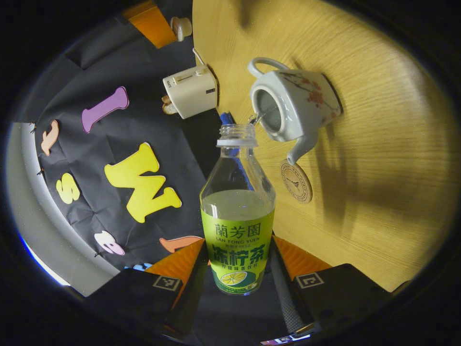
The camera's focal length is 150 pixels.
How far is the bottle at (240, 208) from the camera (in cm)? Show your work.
Real size ≈ 5.3 cm
Endpoints: (201, 205), (273, 212)
Size in pixels = √((273 − 201)² + (212 − 205)²) = 72 px
Distance = focal length × real size ÷ size in pixels = 150 × 5.3 ÷ 72 = 11.0 cm
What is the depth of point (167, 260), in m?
0.092
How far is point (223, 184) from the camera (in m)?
0.107
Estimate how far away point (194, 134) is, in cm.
61.0
